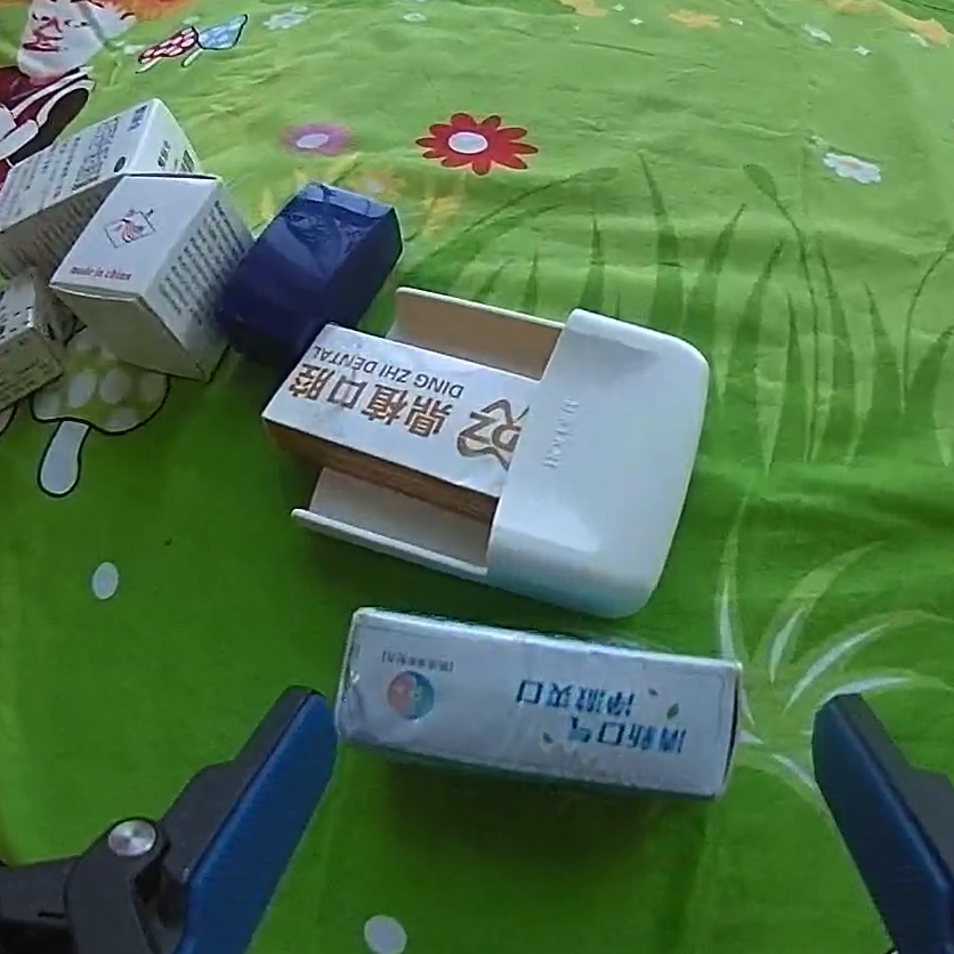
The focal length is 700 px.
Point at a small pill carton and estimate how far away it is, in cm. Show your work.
Pixel: (485, 698)
Edge pixels: (527, 778), (549, 635)
Size in the image = √((549 − 527)² + (778 − 635)²) = 145 px
Physical size ≈ 2.5 cm
Distance from the camera = focal length × physical size / size in the image = 700 × 2.5 / 145 = 12.1 cm
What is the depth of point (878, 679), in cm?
14.7
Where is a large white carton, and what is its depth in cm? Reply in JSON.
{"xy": [54, 193], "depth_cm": 15.5}
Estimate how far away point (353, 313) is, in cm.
17.2
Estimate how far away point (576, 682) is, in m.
0.116
